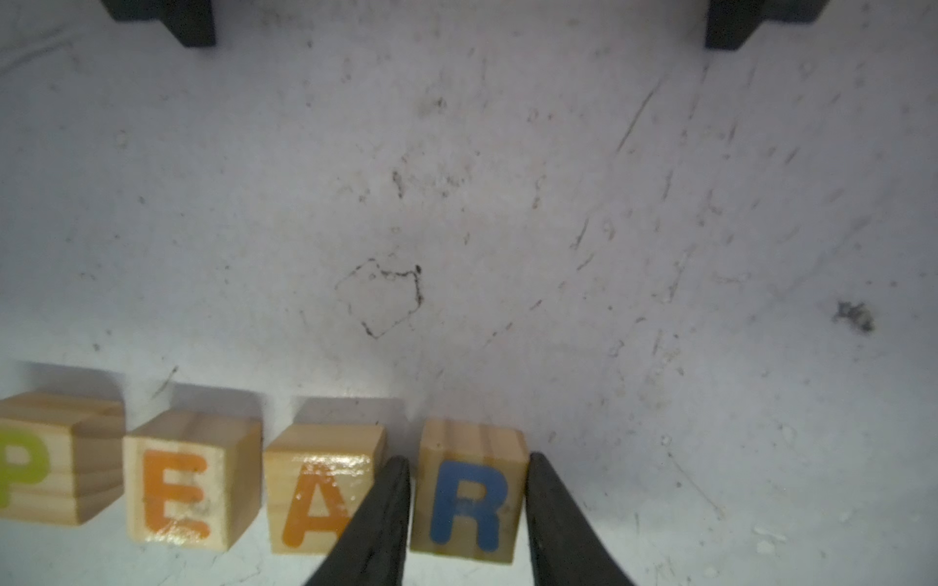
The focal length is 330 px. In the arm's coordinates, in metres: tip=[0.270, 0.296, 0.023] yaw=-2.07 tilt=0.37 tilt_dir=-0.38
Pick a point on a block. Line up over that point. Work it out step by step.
Block: at (474, 458)
Going straight down, the gripper lands at: (465, 473)
Offset right in the image ≈ 0.002 m
Offset up in the image ≈ 0.008 m
Image right, in the arm's axes = (cos(yaw), sin(yaw)) = (cos(-2.07), sin(-2.07)) = (-0.479, -0.878)
Image up, in the arm's axes = (-sin(yaw), cos(yaw)) = (0.878, -0.479)
Move = offset right * image right + offset up * image up = 0.002 * (-0.479, -0.878) + 0.008 * (0.878, -0.479) = (0.006, -0.006) m
Goal = tip + move = (0.270, 0.296) + (0.006, -0.006) = (0.276, 0.290) m
Length of the move = sqrt(0.006^2 + (-0.006)^2) = 0.008 m
Lined up already (within 0.02 m)? 0.008 < 0.02, so yes
